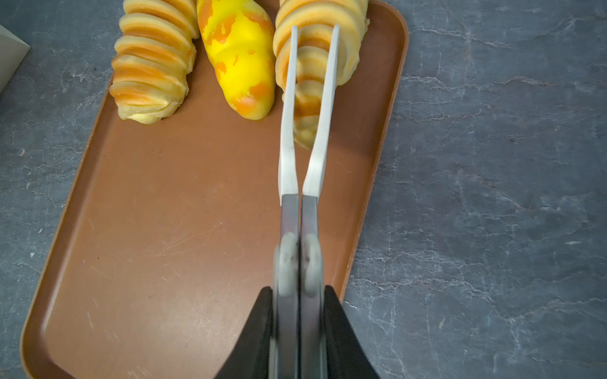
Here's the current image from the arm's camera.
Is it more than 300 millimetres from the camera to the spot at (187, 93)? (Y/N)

N

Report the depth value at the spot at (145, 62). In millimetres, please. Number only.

174

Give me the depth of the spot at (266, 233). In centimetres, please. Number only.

17.8

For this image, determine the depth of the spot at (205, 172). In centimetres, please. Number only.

19.5

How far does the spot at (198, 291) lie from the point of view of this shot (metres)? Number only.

0.183

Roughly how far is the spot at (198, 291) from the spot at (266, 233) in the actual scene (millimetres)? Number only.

76

